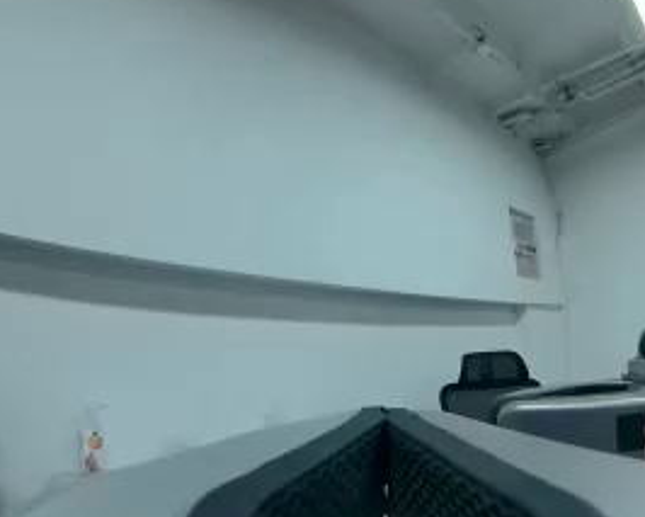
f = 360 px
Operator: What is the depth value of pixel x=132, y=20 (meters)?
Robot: 1.26 m
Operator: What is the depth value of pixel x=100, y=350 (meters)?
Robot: 1.19 m
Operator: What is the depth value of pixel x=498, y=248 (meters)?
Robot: 2.29 m
